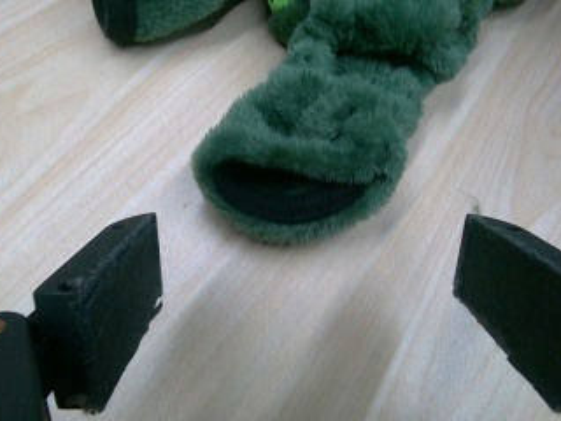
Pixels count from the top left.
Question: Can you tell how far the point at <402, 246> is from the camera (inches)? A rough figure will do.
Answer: 5 inches.

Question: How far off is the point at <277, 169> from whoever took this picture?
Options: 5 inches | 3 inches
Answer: 5 inches

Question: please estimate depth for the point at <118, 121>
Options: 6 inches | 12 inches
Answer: 6 inches

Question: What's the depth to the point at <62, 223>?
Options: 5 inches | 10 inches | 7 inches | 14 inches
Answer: 5 inches

